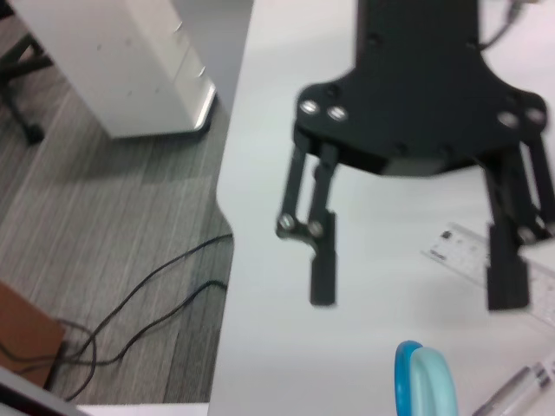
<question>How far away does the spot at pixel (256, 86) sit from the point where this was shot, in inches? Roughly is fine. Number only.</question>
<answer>20</answer>
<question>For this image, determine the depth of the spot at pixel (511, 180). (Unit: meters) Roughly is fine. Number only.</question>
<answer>0.18</answer>
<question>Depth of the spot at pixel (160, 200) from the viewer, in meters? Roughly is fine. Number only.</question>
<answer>1.61</answer>
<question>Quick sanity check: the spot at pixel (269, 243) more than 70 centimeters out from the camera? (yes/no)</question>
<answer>No.</answer>
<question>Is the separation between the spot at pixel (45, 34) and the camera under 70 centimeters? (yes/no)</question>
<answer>No.</answer>
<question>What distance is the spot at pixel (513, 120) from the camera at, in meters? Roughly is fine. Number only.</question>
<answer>0.18</answer>
